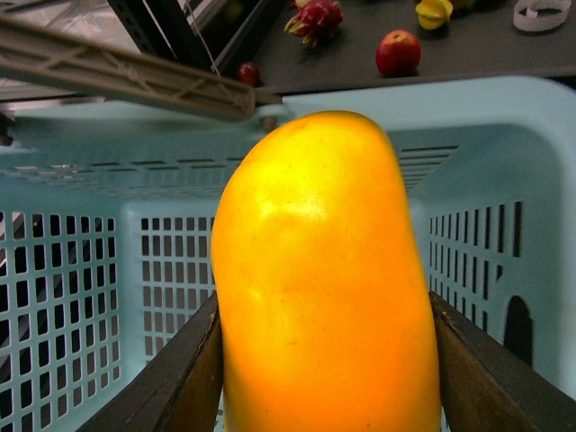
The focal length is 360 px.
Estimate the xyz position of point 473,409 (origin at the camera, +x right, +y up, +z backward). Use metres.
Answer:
(0.038, -0.039, -0.072)

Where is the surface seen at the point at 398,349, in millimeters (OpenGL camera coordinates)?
(23, -28, -76)

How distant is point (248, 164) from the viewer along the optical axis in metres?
0.086

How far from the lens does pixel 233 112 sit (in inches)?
5.42

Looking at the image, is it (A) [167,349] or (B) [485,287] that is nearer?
(A) [167,349]

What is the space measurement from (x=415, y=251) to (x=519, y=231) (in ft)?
0.361

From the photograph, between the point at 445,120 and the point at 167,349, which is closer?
the point at 167,349

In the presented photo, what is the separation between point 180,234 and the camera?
0.383 m

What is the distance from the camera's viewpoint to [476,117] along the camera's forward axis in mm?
139

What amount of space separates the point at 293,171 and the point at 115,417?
57mm

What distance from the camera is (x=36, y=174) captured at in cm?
23.5

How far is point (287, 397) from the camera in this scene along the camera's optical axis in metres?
0.074

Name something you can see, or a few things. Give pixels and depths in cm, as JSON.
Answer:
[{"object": "red apple", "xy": [398, 53], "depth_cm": 72.5}, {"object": "yellow-orange mango", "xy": [324, 279], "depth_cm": 7.3}, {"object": "dragon fruit", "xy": [313, 21], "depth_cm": 85.9}, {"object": "yellow star-shaped fruit", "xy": [434, 13], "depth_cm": 78.8}, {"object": "open basket", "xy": [91, 270], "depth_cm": 35.6}]

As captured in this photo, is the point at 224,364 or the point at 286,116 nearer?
the point at 224,364

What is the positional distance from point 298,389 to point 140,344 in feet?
1.204

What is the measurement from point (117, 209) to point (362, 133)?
0.351 metres

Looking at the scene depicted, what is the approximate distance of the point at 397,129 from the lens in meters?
0.144

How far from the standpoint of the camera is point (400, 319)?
0.077 metres
